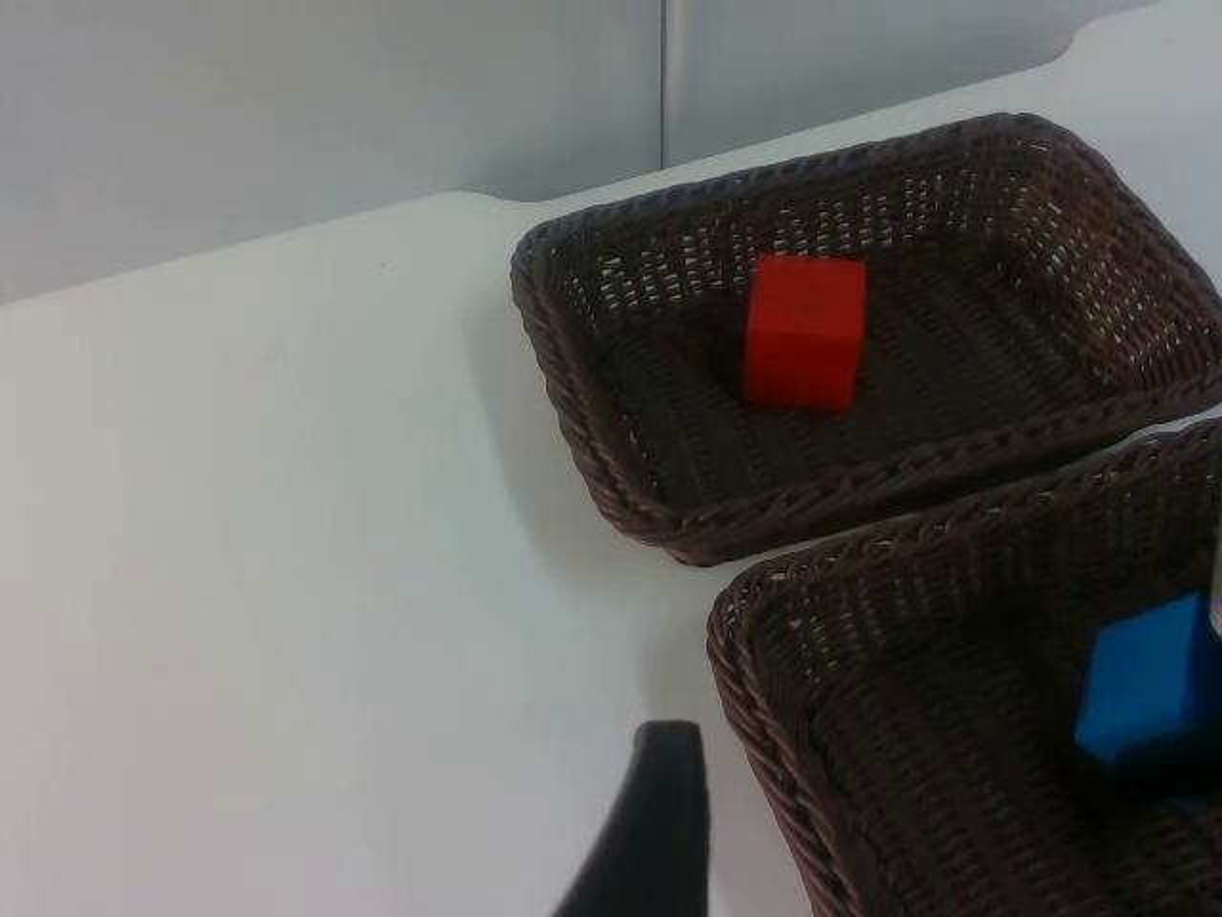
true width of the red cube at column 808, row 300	49 millimeters
